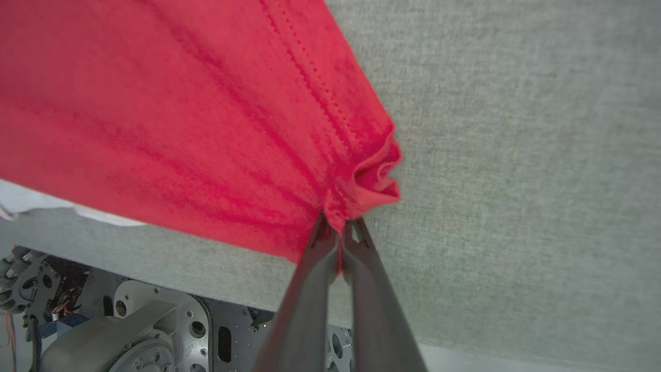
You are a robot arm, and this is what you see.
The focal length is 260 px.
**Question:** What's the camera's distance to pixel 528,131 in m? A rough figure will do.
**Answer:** 0.08

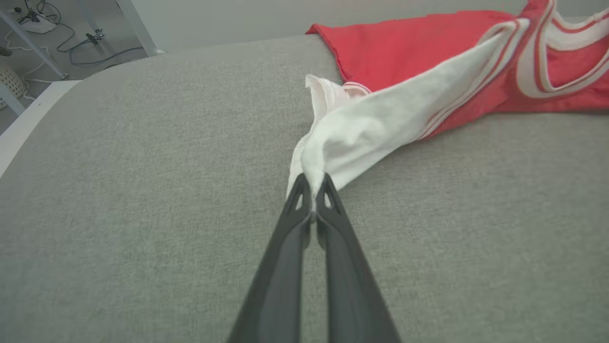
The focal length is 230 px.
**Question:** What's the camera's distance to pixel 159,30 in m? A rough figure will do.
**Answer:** 0.49

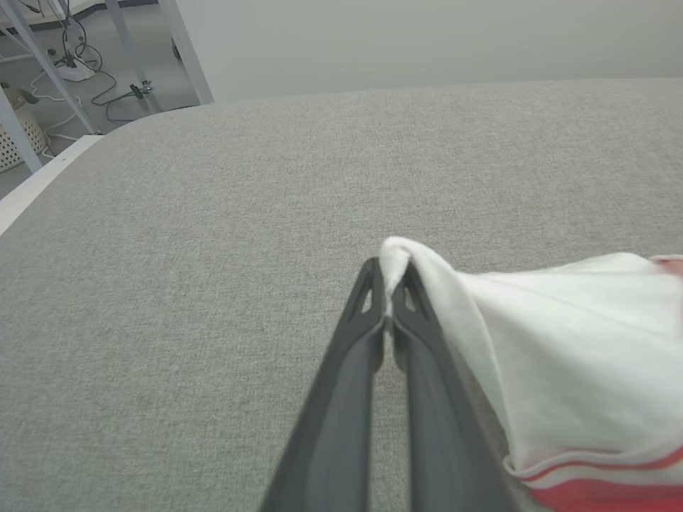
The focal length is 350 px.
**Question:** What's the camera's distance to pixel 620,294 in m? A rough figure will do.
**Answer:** 0.10

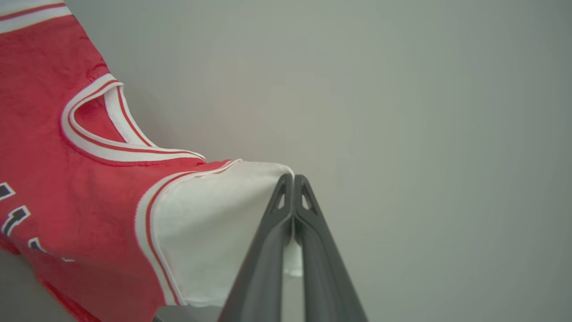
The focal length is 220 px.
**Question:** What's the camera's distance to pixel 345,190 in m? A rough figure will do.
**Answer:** 0.29

